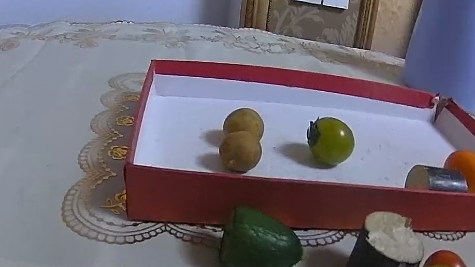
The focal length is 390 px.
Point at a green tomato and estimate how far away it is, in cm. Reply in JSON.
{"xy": [330, 138], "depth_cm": 24.6}
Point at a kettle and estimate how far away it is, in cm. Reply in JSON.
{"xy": [454, 50], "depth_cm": 41.2}
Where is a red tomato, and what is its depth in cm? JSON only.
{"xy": [440, 255], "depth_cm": 16.3}
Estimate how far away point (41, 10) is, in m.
0.826
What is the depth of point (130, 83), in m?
0.378
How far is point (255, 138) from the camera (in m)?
0.239
